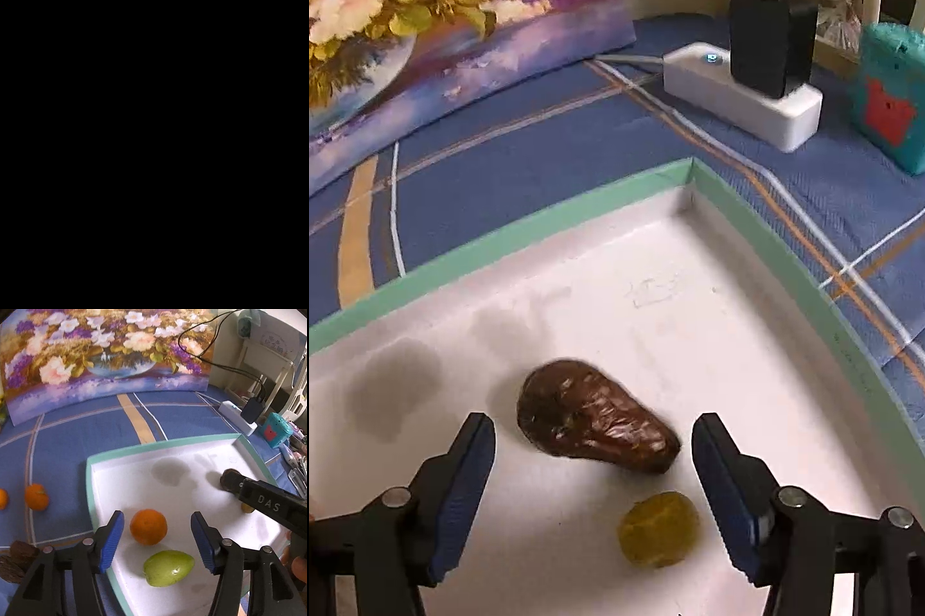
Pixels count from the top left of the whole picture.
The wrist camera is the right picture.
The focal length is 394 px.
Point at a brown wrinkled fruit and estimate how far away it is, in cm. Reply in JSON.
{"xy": [596, 427], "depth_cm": 11.8}
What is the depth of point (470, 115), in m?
0.29
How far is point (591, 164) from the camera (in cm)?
22.4
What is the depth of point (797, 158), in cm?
20.2
